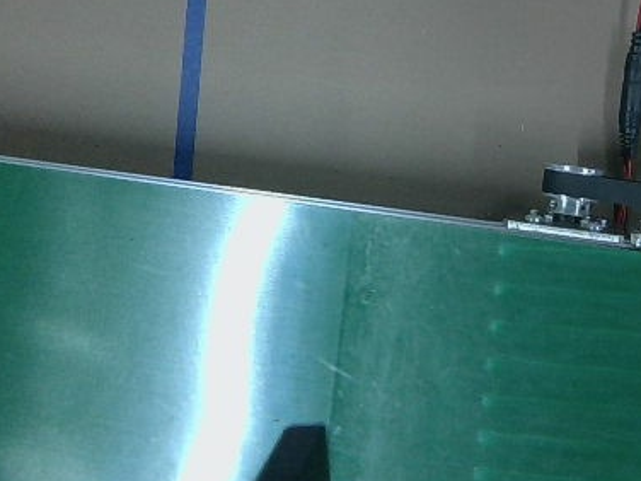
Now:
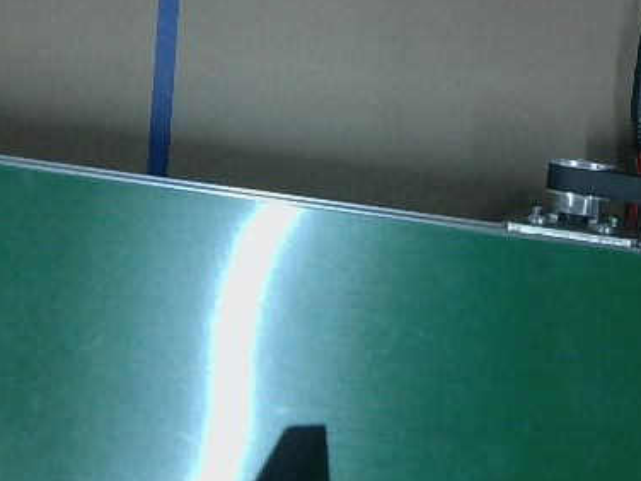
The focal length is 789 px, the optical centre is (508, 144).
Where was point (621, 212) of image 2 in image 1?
[610, 212]
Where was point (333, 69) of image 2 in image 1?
[346, 84]
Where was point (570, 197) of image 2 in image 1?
[563, 199]
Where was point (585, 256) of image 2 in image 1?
[577, 251]
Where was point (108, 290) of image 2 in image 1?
[142, 285]
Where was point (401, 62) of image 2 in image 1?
[408, 78]
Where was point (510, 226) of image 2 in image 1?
[509, 223]
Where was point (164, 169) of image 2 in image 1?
[188, 176]
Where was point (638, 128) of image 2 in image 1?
[625, 138]
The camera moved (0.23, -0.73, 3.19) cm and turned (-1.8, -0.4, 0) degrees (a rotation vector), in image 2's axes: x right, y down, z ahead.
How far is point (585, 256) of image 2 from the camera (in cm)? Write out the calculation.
Same point in image 1: (577, 251)
Lens distortion: small
Corrected for the turn = (577, 251) rotated by (1.8, 0.4, 0) degrees = (582, 226)
Parallax in y = 226 − 256 = -30 px
Pixels from centre = 226 − 144 = 82 px
Depth = (focal length × move down − pixels from centre × move ahead) / parallax = (789 × (-0.73) − 82 × 3.19) / (-30) = (-575.97 − 261.58) / (-30) = -837.55 / (-30) = 27.9 cm
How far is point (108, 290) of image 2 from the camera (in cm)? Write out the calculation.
Same point in image 1: (142, 285)
Lens distortion: small
Corrected for the turn = (142, 285) rotated by (1.8, 0.4, 0) degrees = (151, 259)
Parallax in x = 151 − 108 = 43 px
Pixels from centre = 151 − 508 = -357 px
Depth = (focal length × move right − pixels from centre × move ahead) / parallax = (789 × 0.23 − (-357) × 3.19) / 43 = (181.47 − (-1138.83)) / 43 = 1320.3 / 43 = 30.7 cm
